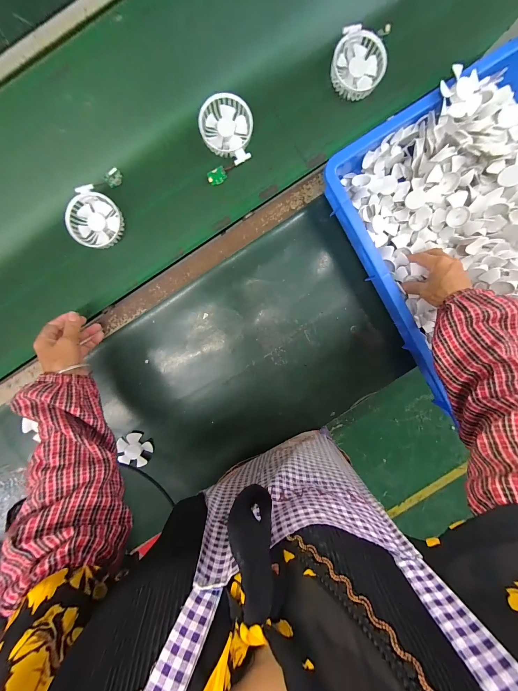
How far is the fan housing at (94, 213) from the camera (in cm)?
46.1
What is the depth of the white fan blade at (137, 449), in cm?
54.1
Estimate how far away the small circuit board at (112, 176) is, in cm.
45.5
